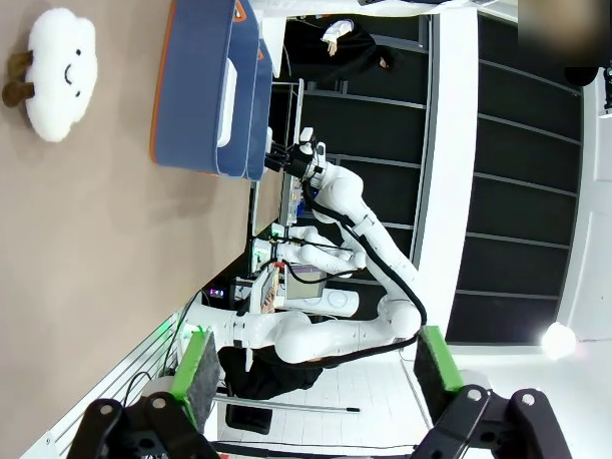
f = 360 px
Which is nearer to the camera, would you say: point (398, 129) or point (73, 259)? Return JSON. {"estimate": "point (73, 259)"}
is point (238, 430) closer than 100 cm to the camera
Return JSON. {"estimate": false}
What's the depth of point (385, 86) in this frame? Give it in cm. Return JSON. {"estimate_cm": 410}
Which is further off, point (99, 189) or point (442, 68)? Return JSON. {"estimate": "point (442, 68)"}
